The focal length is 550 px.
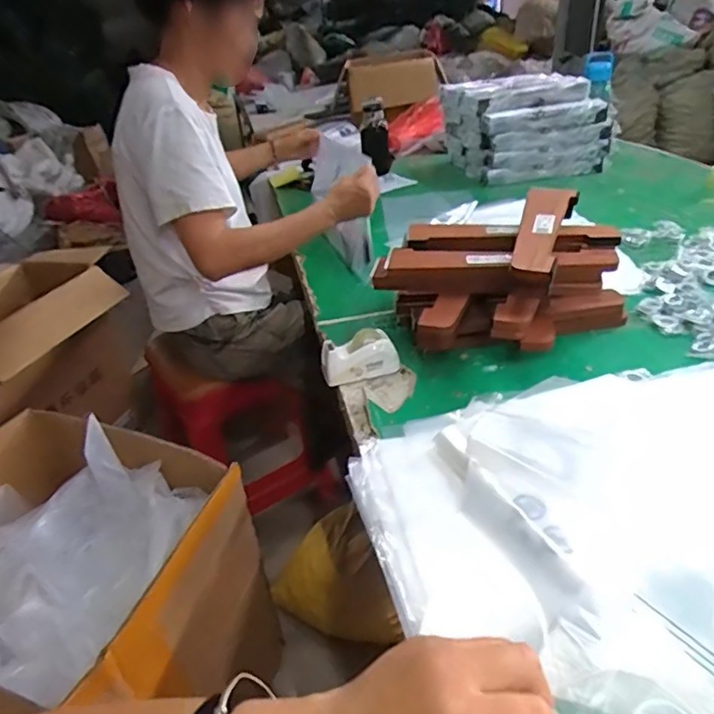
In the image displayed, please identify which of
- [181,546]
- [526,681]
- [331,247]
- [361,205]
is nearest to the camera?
[526,681]

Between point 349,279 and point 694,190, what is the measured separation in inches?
43.18

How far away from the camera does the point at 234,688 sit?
33.5 centimetres

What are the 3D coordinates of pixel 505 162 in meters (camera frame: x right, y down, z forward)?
(0.442, -0.579, 1.648)

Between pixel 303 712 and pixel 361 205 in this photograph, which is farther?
pixel 361 205

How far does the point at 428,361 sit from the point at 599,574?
43.1cm

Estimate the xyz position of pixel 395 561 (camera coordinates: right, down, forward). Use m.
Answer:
(0.039, 0.212, 0.574)

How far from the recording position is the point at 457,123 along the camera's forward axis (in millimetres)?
1790

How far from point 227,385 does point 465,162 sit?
1121 mm

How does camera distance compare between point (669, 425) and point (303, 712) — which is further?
point (669, 425)

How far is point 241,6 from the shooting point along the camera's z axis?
1.113 meters

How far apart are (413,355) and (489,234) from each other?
0.873 feet

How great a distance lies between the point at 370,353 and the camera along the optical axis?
85.0cm

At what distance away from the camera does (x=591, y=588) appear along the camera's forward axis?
1.674 ft

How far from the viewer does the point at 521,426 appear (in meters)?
0.651

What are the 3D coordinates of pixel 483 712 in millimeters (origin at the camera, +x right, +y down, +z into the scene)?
(60, 170, 265)

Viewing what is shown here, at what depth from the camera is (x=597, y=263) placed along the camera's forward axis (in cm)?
85.3

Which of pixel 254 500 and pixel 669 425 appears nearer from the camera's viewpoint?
pixel 669 425

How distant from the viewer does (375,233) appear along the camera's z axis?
4.825 ft

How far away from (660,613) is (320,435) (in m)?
0.978

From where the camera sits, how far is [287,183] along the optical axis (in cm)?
187.5

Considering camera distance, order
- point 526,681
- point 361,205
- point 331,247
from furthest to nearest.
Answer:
point 331,247
point 361,205
point 526,681

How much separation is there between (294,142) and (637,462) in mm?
1257
